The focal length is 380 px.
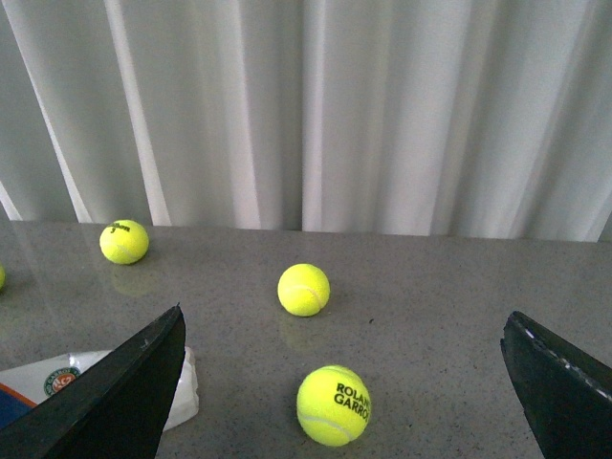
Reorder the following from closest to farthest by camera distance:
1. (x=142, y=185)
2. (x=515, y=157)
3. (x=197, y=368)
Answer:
(x=197, y=368) < (x=515, y=157) < (x=142, y=185)

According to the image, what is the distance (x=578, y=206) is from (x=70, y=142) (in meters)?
0.88

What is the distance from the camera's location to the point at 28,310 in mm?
510

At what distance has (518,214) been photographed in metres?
0.67

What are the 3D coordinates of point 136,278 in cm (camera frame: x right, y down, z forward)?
(-25.7, 6.7, 57.2)

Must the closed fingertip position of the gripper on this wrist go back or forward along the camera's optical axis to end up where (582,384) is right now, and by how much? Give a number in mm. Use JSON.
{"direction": "back", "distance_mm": 27}

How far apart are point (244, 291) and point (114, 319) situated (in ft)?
0.57

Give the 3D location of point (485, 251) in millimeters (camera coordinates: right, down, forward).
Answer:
(309, 29, 656)

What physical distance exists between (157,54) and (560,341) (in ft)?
2.01

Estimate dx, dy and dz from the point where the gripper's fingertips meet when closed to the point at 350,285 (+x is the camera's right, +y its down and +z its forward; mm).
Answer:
(57, 53, 465)

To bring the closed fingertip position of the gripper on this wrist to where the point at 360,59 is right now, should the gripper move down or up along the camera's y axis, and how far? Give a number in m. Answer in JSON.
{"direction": "up", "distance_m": 0.280}

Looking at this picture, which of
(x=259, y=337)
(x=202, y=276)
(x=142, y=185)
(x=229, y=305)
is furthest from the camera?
(x=142, y=185)

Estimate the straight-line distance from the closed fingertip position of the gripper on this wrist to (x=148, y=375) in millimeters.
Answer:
47

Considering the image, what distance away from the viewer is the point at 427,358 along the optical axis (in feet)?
1.46

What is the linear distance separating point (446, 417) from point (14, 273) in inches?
25.02

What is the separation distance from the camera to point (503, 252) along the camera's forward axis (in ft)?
2.13

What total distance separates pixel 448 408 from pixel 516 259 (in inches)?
13.75

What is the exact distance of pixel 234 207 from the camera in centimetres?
70.8

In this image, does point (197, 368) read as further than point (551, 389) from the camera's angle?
Yes

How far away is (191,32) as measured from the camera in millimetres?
549

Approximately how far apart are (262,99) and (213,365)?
0.39m

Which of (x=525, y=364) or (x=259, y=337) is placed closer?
(x=525, y=364)

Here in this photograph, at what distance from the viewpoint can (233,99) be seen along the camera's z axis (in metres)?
0.58

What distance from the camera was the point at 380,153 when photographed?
65.2 centimetres

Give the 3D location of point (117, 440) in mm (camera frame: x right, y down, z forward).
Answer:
(-36, 39, 71)

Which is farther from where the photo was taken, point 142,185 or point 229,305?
point 142,185

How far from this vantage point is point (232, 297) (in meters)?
0.54
